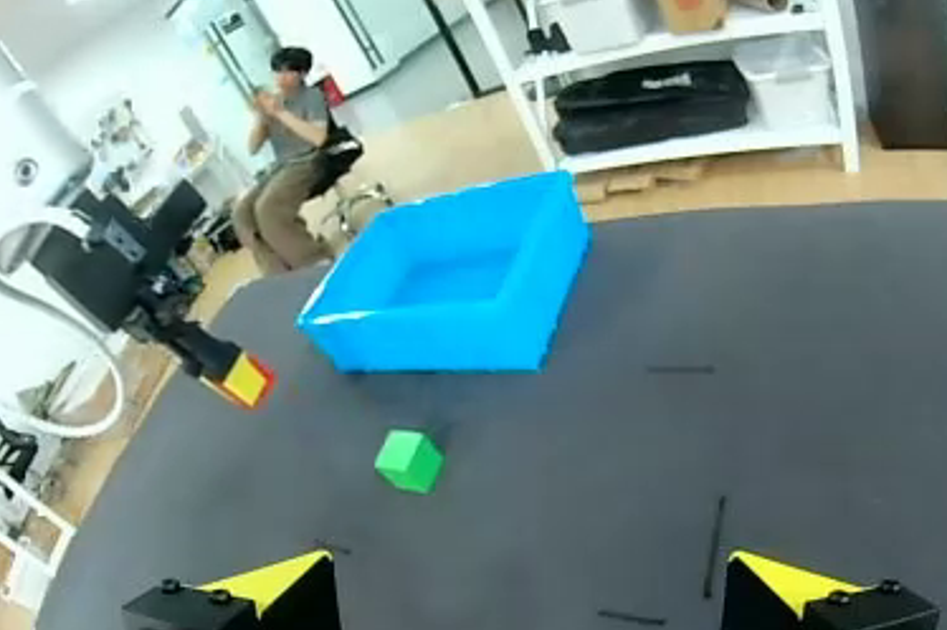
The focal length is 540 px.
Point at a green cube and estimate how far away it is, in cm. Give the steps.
Position in the image: (411, 464)
Endpoints: (384, 448), (438, 475)
Size in pixels = sqrt((438 - 384)**2 + (475 - 448)**2) = 60 px
Actual size ~ 4.2 cm
Distance from the camera = focal length * actual size / size in pixels = 540 * 4.2 / 60 = 37.8 cm
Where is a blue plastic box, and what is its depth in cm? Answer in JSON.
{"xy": [451, 282], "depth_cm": 51.7}
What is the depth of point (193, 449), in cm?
52.2
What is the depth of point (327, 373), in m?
0.504
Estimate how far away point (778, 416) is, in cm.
29.3
